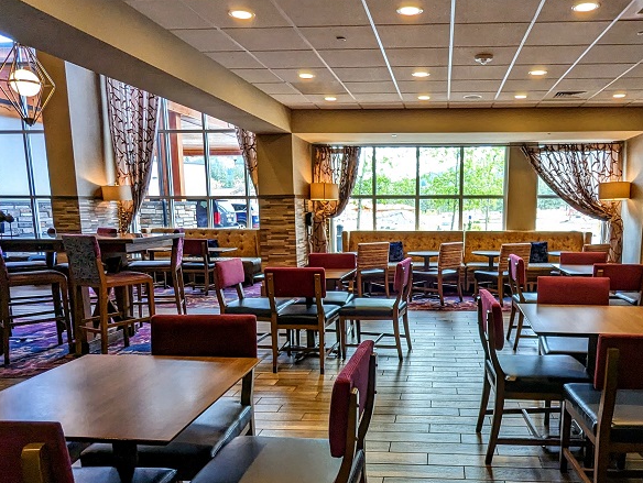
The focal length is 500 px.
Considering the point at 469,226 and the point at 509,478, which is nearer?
the point at 509,478

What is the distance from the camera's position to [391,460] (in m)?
2.56

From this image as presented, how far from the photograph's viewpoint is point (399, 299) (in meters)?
4.34

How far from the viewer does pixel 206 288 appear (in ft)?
27.5

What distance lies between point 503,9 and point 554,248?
581cm

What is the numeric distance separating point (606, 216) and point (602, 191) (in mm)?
1538

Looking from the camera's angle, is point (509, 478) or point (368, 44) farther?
point (368, 44)

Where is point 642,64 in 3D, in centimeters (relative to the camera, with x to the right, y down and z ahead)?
(323, -178, 475)

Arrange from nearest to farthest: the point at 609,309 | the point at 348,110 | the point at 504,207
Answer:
the point at 609,309
the point at 348,110
the point at 504,207

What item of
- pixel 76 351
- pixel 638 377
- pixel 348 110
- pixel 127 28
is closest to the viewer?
pixel 638 377

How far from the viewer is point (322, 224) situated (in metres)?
9.52

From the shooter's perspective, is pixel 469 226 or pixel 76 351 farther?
pixel 469 226

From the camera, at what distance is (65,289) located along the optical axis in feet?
17.3

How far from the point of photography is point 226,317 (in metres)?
2.29

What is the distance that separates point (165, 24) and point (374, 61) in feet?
6.22

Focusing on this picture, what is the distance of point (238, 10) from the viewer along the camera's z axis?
4.05 m

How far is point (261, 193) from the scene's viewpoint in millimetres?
8200

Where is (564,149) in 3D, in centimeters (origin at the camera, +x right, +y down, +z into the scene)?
(440, -167, 861)

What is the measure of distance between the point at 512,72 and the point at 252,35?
2.72m

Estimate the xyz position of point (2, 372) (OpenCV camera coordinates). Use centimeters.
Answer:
(-257, 112, 452)

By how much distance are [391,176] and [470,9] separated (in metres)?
6.08

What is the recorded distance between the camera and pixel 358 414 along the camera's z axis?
1.60 metres

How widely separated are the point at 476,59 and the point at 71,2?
11.0 feet
